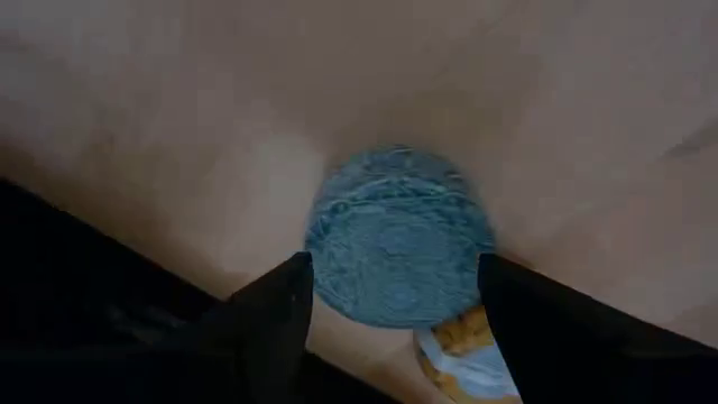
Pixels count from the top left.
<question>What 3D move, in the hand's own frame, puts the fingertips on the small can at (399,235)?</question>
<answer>right: 0.2 cm; up: 0.9 cm; forward: 0.5 cm</answer>
